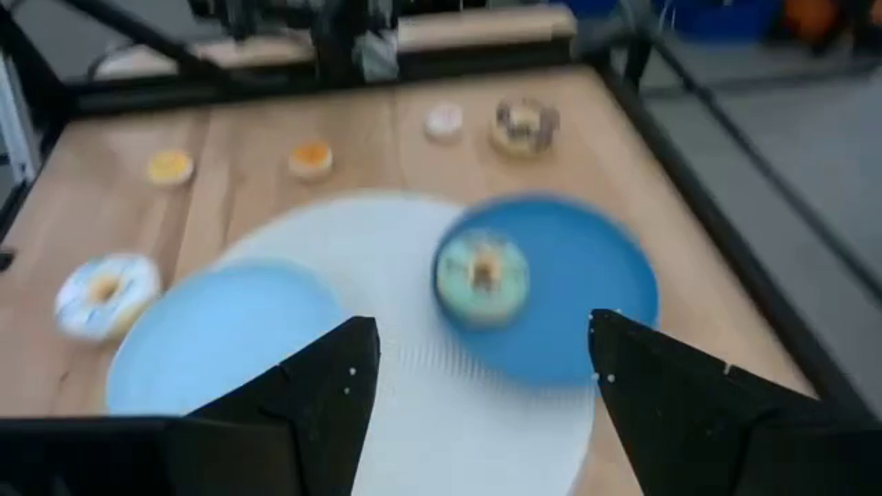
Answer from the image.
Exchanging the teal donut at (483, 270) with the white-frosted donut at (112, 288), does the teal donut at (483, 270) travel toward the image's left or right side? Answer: left
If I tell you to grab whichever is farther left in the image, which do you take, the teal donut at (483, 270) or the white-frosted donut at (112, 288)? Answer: the white-frosted donut
